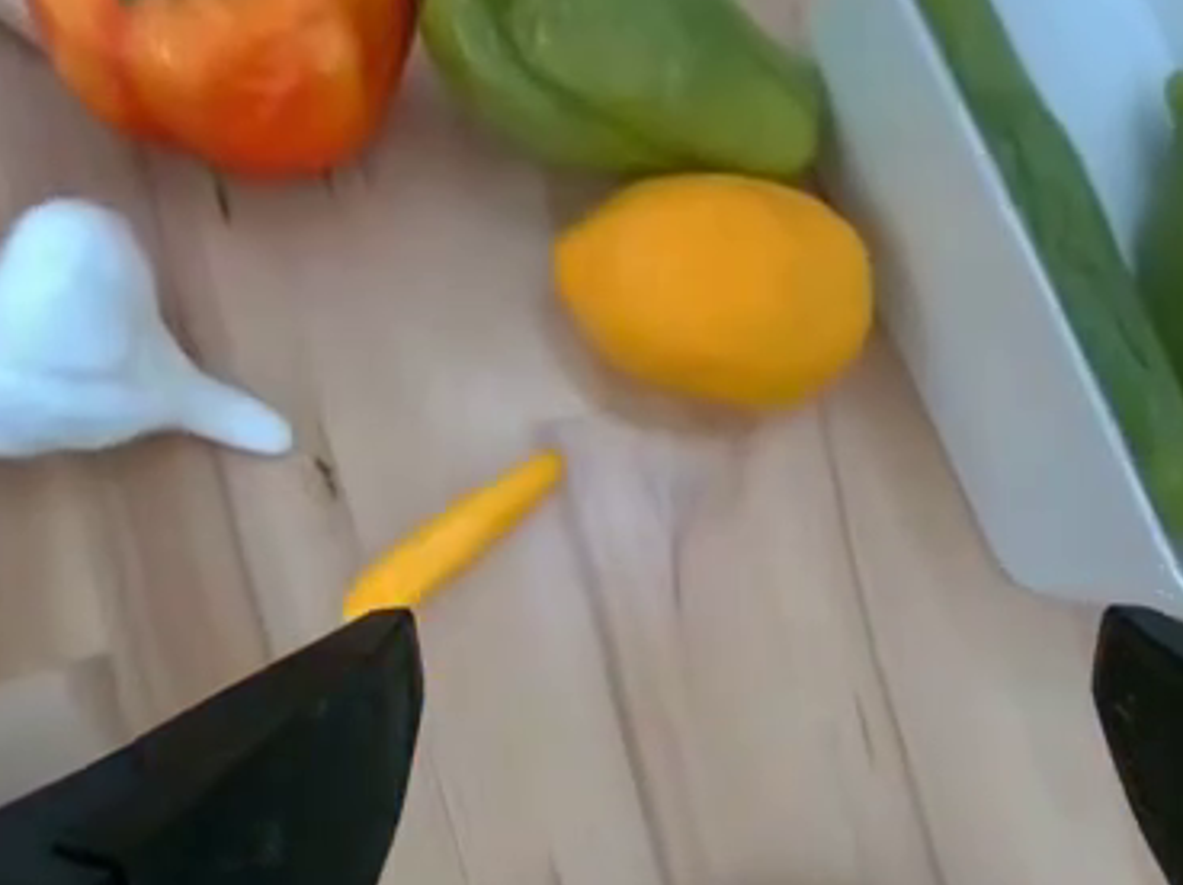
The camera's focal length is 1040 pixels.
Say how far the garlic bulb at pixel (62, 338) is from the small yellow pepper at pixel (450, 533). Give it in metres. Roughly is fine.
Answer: 0.09
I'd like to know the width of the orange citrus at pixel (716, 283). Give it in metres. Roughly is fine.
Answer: 0.05
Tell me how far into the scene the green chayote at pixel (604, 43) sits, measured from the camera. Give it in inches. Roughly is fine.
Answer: 9
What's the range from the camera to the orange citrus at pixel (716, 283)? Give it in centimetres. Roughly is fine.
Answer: 24
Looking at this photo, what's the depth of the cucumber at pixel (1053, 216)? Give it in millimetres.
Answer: 258
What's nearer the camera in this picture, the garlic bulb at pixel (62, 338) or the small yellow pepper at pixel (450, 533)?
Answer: garlic bulb
